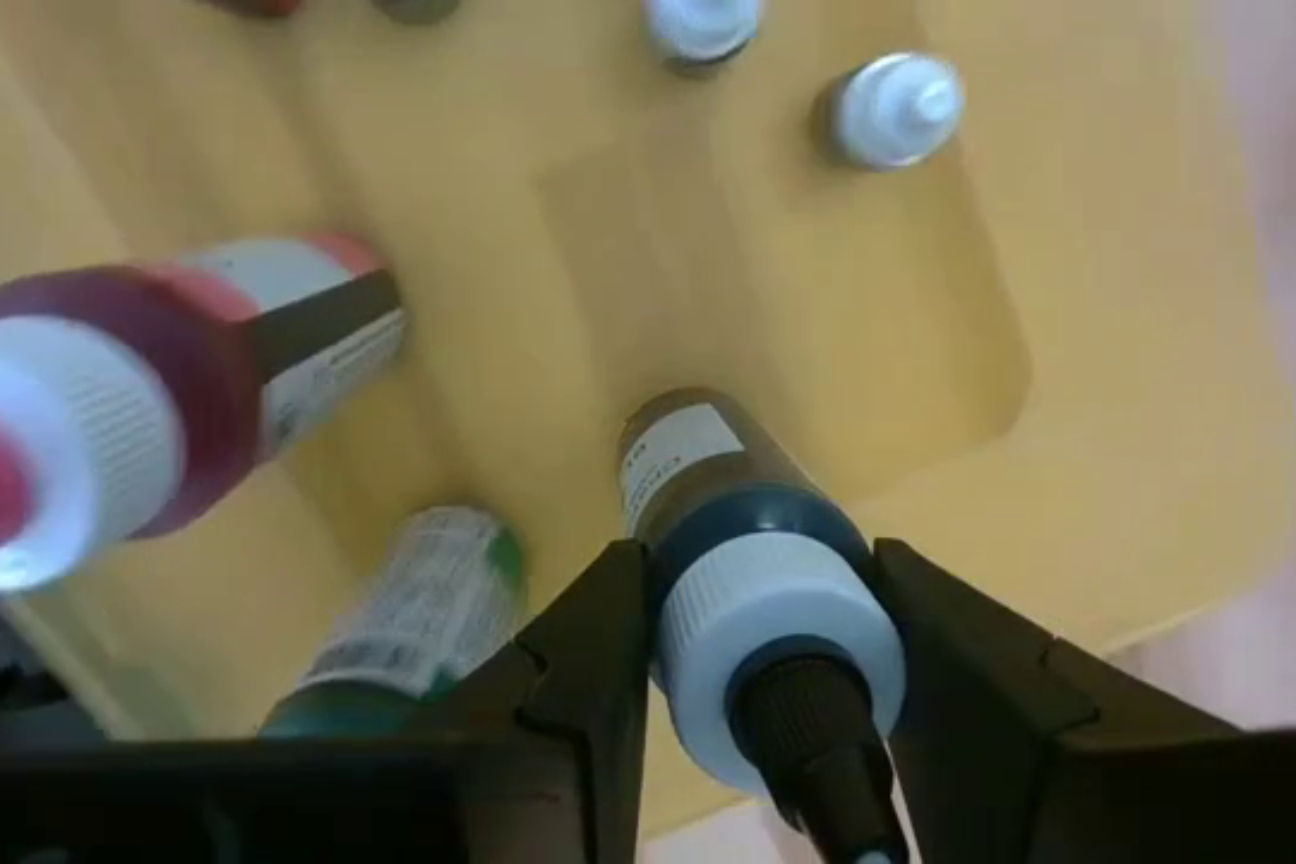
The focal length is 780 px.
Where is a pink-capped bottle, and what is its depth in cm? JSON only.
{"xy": [121, 380], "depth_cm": 8.6}
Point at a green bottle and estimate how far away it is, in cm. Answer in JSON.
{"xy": [435, 620], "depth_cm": 14.2}
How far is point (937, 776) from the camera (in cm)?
7.8
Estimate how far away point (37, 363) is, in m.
0.081
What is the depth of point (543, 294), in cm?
17.2
